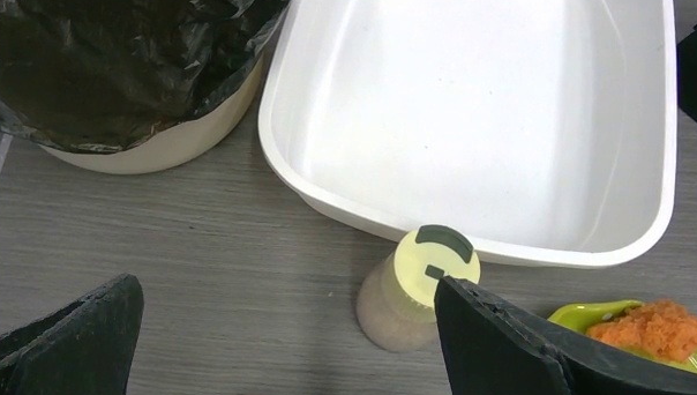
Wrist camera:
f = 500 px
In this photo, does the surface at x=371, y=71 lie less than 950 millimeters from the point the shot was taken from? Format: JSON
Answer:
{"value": true}
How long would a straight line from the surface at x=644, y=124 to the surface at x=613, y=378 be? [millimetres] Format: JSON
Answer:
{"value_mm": 358}
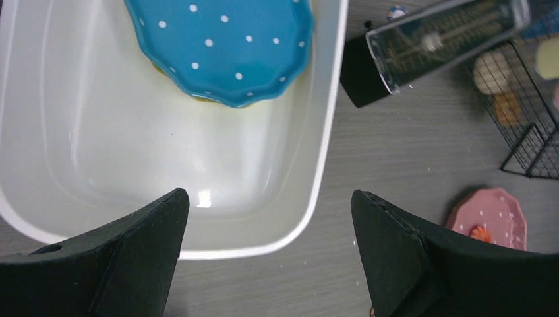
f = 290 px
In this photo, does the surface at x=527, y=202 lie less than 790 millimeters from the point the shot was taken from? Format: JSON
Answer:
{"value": true}
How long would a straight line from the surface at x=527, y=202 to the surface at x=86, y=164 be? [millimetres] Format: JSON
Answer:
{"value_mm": 734}
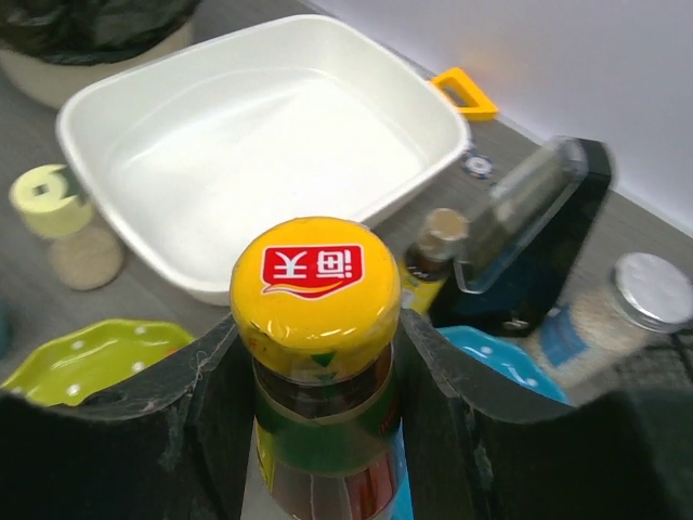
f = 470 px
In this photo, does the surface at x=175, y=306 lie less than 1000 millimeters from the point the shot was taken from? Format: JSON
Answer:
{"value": true}
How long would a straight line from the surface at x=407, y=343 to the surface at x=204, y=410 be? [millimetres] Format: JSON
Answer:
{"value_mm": 53}
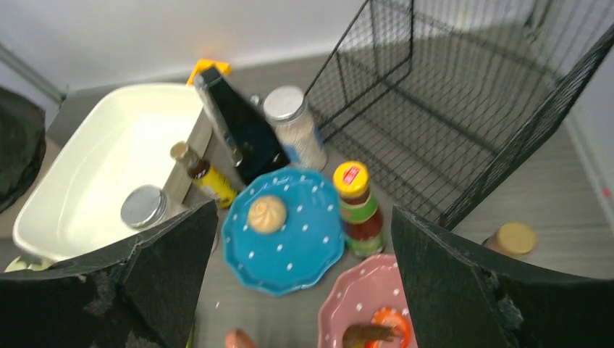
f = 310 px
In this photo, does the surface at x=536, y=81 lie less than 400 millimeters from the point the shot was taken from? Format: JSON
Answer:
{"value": false}
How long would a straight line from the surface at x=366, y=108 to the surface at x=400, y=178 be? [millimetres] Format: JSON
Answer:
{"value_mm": 155}
